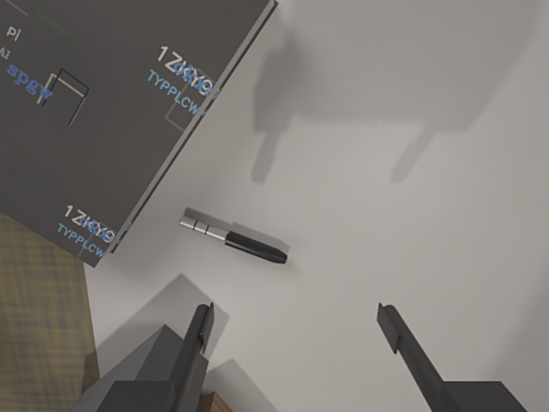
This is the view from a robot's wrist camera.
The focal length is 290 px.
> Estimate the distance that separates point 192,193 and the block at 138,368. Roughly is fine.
Looks like 10 centimeters.
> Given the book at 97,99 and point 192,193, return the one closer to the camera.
The closer one is the book at 97,99.
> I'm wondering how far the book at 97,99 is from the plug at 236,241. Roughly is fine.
approx 10 centimeters
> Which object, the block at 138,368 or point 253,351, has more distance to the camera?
The more distant is point 253,351.
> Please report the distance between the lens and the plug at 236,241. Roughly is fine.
Somewhere near 18 centimeters.
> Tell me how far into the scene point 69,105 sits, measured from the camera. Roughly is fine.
Around 15 centimeters.
